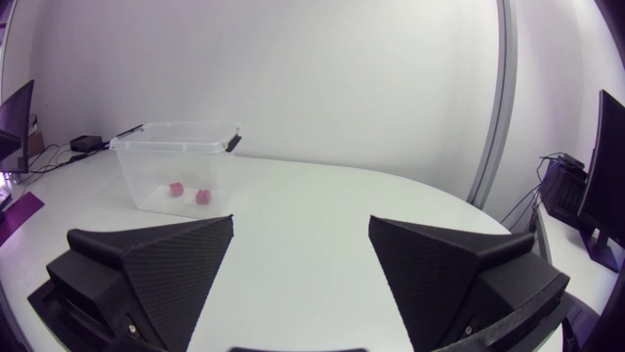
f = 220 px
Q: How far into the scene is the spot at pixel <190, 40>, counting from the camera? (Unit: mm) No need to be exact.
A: That's 655 mm.
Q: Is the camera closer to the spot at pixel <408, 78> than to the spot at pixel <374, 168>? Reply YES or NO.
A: YES
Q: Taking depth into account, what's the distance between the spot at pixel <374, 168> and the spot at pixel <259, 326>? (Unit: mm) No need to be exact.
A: It's about 683 mm.
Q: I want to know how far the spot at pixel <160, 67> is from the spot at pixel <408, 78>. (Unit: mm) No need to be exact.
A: They're about 943 mm apart.
